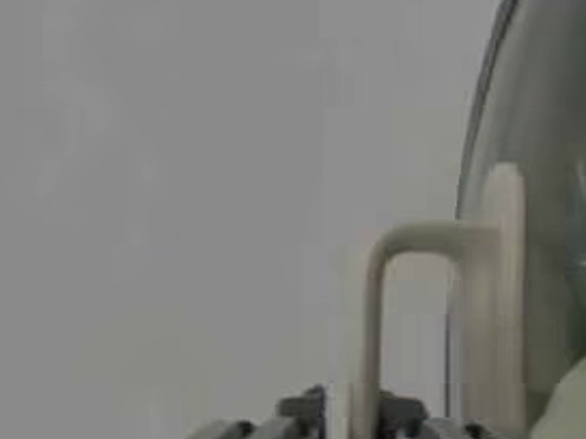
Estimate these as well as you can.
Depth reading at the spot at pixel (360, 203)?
52.5 cm
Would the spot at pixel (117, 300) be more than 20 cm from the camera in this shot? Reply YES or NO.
YES
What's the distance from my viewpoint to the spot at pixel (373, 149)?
52.9 cm
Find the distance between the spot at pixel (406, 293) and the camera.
52.6 cm
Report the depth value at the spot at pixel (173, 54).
53.6 cm
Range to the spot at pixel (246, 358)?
51.5 cm
